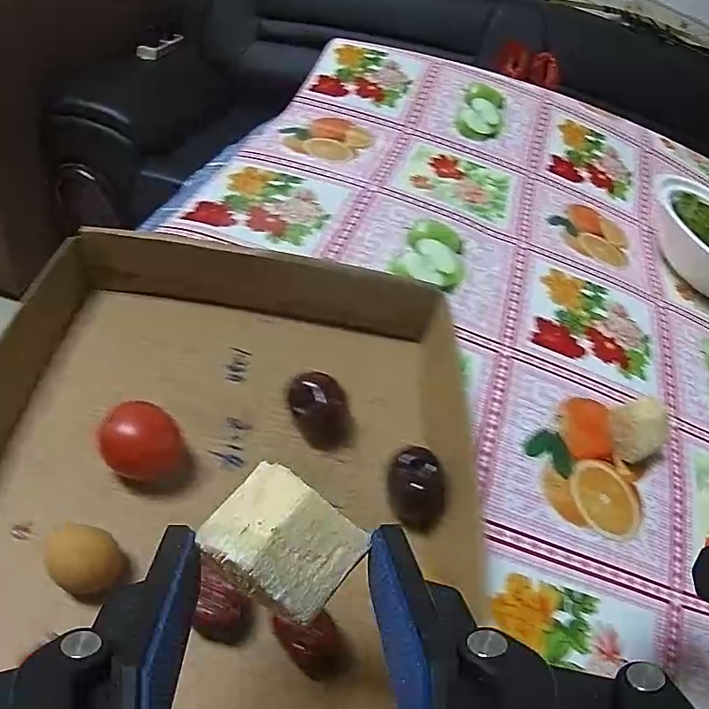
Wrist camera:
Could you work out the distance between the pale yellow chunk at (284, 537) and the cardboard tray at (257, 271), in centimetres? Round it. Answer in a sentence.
Between the pale yellow chunk at (284, 537) and the cardboard tray at (257, 271), the distance is 20 centimetres.

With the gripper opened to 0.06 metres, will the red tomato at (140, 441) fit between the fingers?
Yes.

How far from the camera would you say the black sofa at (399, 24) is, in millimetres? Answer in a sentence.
From where the picture was taken, the black sofa at (399, 24) is about 1195 millimetres away.

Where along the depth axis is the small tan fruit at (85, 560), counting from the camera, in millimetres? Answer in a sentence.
The distance between the lens and the small tan fruit at (85, 560) is 178 millimetres.

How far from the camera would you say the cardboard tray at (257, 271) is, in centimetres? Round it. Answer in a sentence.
From the viewpoint of this photo, the cardboard tray at (257, 271) is 28 centimetres away.

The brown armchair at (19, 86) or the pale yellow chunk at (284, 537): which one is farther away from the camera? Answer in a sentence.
Of the brown armchair at (19, 86) and the pale yellow chunk at (284, 537), the one farther from the camera is the brown armchair.

